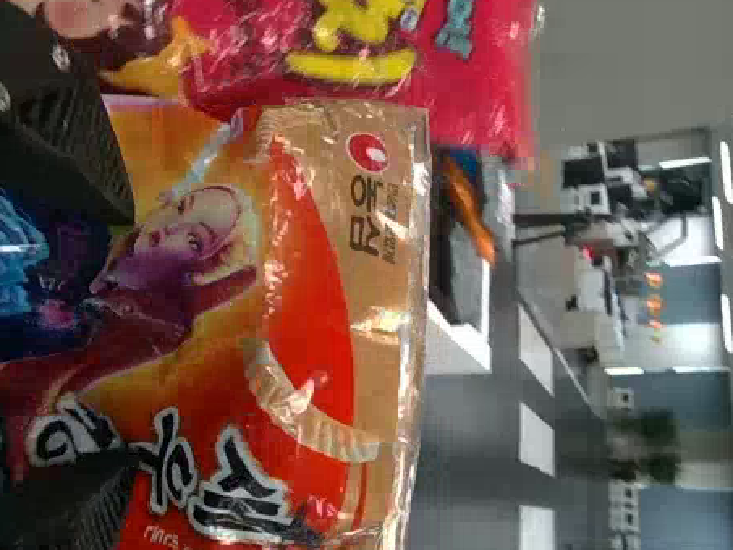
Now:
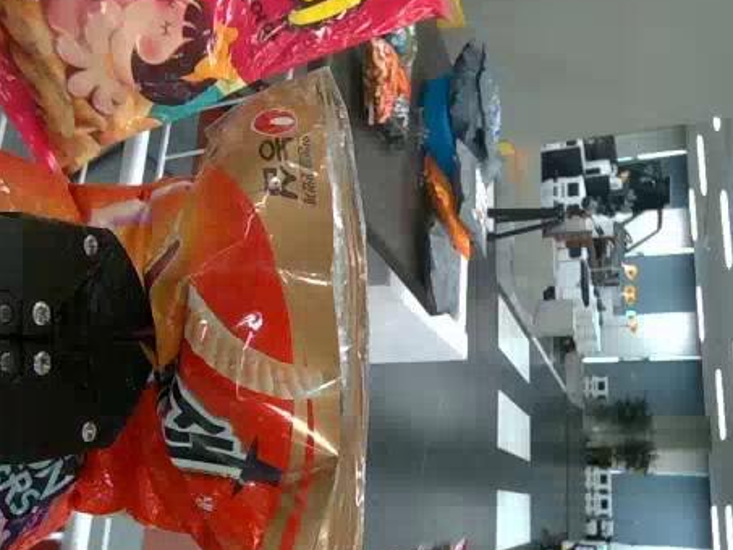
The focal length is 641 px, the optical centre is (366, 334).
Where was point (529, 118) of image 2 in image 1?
[553, 120]
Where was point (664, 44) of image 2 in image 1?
[697, 38]
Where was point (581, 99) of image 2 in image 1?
[608, 98]
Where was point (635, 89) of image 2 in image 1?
[665, 87]
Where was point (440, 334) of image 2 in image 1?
[462, 345]
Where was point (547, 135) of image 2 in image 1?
[572, 136]
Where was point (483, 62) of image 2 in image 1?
hidden
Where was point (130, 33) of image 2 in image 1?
out of view
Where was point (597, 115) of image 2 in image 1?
[625, 115]
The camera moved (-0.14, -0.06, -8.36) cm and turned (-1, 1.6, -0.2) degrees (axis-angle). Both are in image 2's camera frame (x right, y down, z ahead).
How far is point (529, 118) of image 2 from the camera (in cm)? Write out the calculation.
In image 1: (553, 120)
Lens distortion: small
With the camera's turn undone = (553, 120) rotated by (1, -1.6, 0.2) degrees = (536, 110)
Shift in y = 110 - 118 = -8 px, too small to triangulate
Depth ≈ 204.0 cm
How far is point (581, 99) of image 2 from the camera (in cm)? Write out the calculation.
In image 1: (608, 98)
Lens distortion: small
With the camera's turn undone = (608, 98) rotated by (1, -1.6, 0.2) degrees = (590, 88)
Shift in y = 88 - 99 = -11 px
Pixels from centre = 88 - 334 = -246 px
Depth = (focal length · move down - pixels from centre · move ahead) / shift = (641 · (-0.06) - (-246) · (-8.36)) / (-11) = (-38.46 - 2056.56) / (-11) = -2095.02 / (-11) = 190.5 cm
